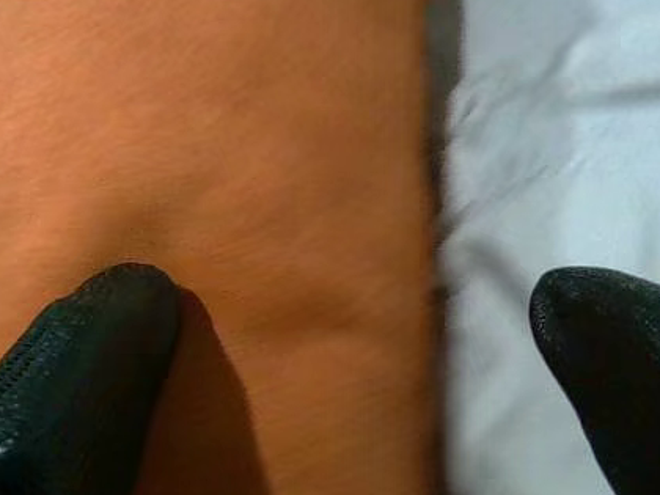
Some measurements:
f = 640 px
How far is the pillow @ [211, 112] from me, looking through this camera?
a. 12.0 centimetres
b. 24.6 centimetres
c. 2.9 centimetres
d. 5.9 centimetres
a
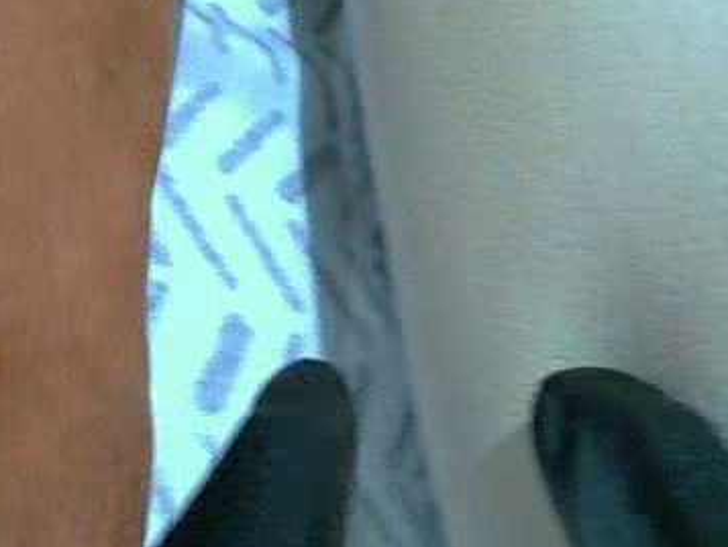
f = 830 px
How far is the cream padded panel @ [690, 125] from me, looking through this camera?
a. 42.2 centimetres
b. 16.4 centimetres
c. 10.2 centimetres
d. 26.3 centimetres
c
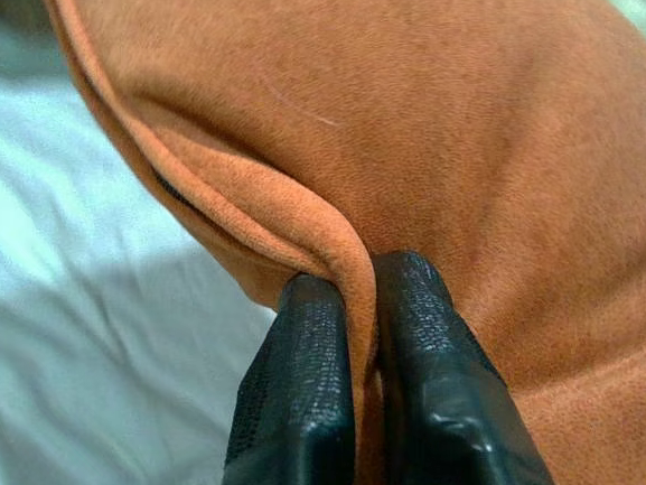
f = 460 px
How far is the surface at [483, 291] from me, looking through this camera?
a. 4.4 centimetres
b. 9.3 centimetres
b
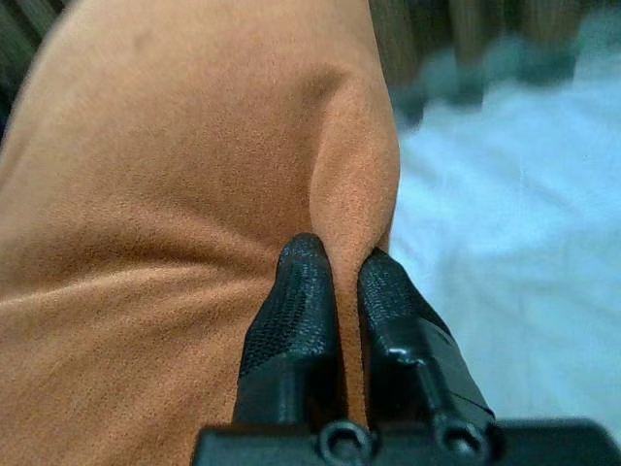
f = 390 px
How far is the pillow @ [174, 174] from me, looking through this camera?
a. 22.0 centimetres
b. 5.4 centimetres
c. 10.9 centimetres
c
